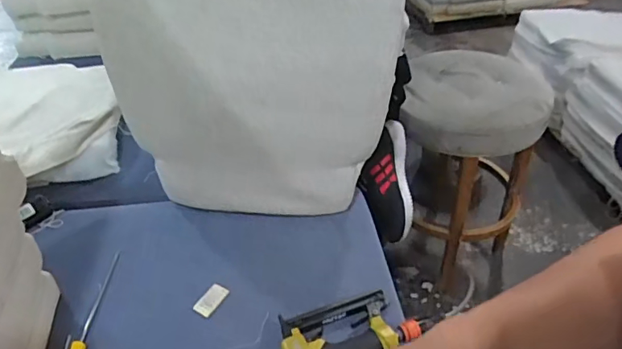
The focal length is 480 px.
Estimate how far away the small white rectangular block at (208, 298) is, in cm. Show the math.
Endpoints: (223, 286), (198, 314)
Physical size ~ 6.4 cm
Size in pixels = sqrt((223 - 198)**2 + (314 - 286)**2) = 38 px
Distance = focal length * physical size / size in pixels = 480 * 6.4 / 38 = 80.8 cm
